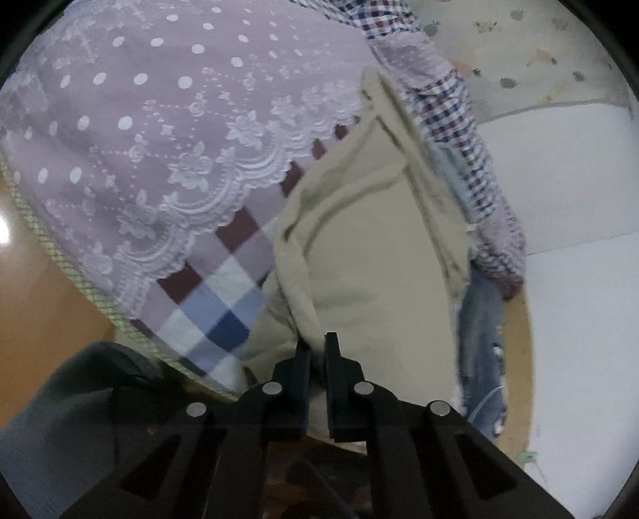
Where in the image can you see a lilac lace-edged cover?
[167,132]

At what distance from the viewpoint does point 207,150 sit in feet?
0.37

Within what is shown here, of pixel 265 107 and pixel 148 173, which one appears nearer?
pixel 148 173

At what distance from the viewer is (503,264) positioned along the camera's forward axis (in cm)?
103.0

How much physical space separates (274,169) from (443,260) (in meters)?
0.43

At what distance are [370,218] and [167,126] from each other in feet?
0.58

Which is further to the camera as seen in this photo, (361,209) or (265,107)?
(361,209)

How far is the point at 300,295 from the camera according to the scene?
13.0 cm

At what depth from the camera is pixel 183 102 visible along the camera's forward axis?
96 mm

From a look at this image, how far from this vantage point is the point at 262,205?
0.14 metres

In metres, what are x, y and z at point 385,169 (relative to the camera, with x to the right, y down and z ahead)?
(0.077, -0.118, 0.242)

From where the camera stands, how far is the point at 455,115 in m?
0.64

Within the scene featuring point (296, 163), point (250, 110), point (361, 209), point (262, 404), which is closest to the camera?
point (262, 404)

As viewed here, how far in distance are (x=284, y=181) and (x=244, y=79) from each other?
8.0 centimetres

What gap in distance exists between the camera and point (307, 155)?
16.3 centimetres

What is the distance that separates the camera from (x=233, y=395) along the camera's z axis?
16.4 centimetres

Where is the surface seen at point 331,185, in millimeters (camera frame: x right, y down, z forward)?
(12, -68, 175)

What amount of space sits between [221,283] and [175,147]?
0.271ft
